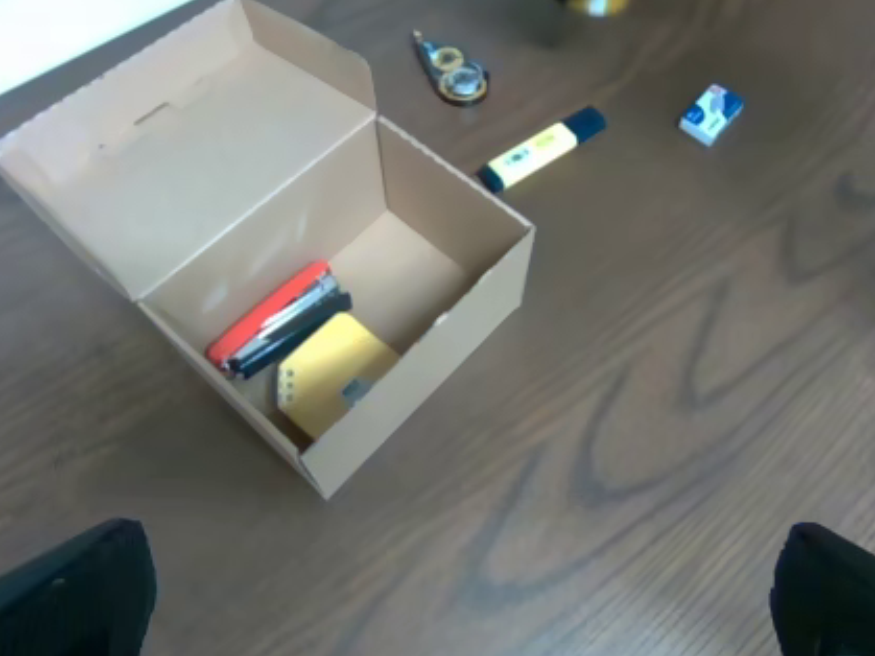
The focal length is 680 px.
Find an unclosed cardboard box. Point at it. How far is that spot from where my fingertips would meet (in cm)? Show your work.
Where the fingertips would meet: at (451, 558), depth ≈ 9.5 cm
Unclosed cardboard box: at (218, 170), depth ≈ 43.2 cm
Forward = object depth − fingertip depth = 43.2 − 9.5 = 33.7 cm
Right of the fingertips ≈ -15.2 cm
Down from the fingertips ≈ -12.8 cm
Total distance = √(forward² + right² + down²) = √(33.7² + (-15.2)² + (-12.8)²) = 39.1 cm
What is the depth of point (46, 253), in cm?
50.8
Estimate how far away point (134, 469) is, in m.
0.434
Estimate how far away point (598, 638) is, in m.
0.393
